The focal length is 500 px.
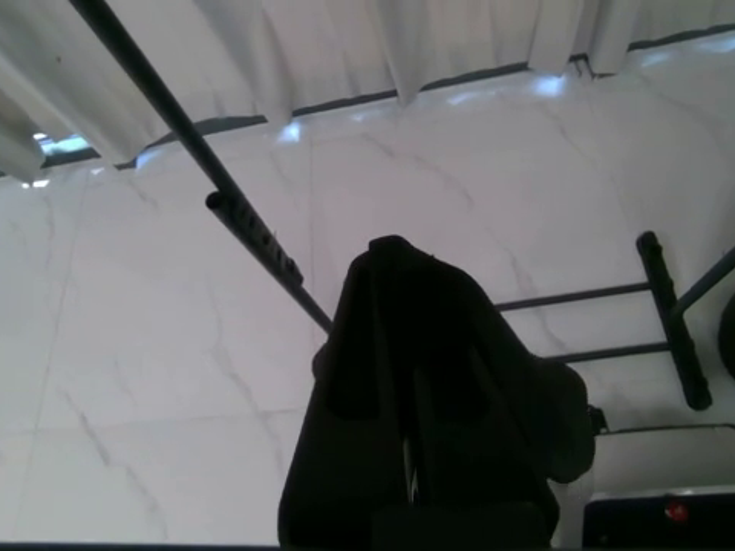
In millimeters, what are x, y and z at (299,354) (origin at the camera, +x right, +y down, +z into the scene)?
(-172, 199, 1250)

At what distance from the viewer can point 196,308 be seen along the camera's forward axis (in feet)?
4.433

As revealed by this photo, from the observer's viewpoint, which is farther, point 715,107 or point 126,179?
point 126,179

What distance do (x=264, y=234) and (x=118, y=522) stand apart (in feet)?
3.048

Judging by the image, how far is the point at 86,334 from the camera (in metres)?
1.377

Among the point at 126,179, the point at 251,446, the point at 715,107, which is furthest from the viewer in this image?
the point at 126,179

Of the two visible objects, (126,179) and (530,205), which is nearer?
(530,205)

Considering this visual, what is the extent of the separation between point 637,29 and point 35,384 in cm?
191.8

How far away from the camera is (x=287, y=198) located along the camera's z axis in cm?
144.2

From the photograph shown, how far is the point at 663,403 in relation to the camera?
1069mm

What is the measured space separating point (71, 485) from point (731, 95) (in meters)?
1.959

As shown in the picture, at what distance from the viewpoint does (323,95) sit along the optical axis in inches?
59.25

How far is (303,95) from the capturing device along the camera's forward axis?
4.941ft

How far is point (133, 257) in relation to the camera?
145.0 centimetres

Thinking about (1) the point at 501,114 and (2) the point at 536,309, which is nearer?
(2) the point at 536,309

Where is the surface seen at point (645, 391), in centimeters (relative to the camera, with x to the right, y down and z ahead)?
(59.2, 24.7, 108.4)

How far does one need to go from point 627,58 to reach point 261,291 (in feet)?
3.955

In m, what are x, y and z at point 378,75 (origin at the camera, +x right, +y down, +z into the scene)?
(0.033, -0.583, 1.458)

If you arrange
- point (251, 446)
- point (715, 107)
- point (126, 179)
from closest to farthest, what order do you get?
point (251, 446), point (715, 107), point (126, 179)

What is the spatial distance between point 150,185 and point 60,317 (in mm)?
479

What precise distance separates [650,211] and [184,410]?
49.36 inches

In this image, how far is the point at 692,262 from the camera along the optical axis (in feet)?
3.851

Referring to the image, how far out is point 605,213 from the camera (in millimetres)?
1256
